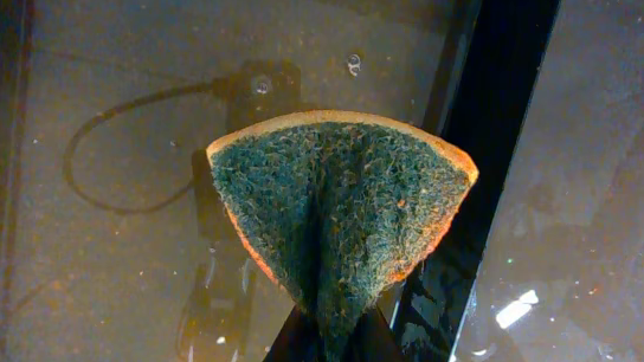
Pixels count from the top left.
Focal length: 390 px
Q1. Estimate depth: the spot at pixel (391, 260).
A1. 79 mm

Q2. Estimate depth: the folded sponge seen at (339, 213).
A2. 79 mm

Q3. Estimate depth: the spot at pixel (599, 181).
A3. 182 mm

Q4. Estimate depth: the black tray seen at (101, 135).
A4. 144 mm

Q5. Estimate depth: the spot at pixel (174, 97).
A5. 144 mm

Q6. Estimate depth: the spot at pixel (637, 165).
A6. 184 mm

